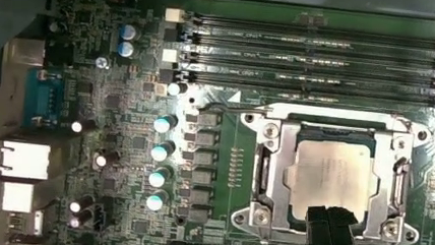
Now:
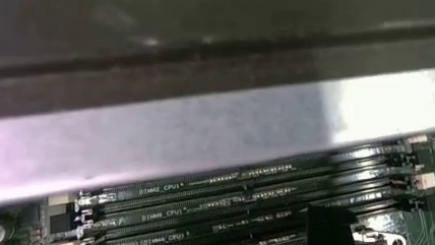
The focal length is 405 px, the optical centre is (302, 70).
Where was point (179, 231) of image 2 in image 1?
[250, 69]
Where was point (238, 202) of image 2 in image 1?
[299, 61]
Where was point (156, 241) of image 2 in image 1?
[232, 72]
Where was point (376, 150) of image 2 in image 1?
[426, 52]
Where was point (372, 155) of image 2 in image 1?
[421, 55]
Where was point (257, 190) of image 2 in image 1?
[317, 55]
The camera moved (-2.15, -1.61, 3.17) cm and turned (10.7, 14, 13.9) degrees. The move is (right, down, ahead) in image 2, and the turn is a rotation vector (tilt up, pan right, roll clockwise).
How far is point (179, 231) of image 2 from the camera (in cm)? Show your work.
Same point in image 1: (250, 69)
Lens distortion: small
Without the rotation = (250, 69) rotated by (-10.7, -14, -13.9) degrees = (154, 174)
Parallax in y = 174 - 231 = -57 px
Pixels from centre = 174 - 70 = 104 px
Depth = (focal length * move down - pixels from centre * move ahead) / parallax = (405 * (-1.61) - 104 * 3.17) / (-57) = (-652.05 - 329.68) / (-57) = -981.73 / (-57) = 17.2 cm
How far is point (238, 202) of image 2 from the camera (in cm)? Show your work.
Same point in image 1: (299, 61)
Lens distortion: small
Without the rotation = (299, 61) rotated by (-10.7, -14, -13.9) degrees = (205, 151)
Parallax in y = 151 - 202 = -51 px
Pixels from centre = 151 - 70 = 81 px
Depth = (focal length * move down - pixels from centre * move ahead) / parallax = (405 * (-1.61) - 81 * 3.17) / (-51) = (-652.05 - 256.77) / (-51) = -908.82 / (-51) = 17.8 cm
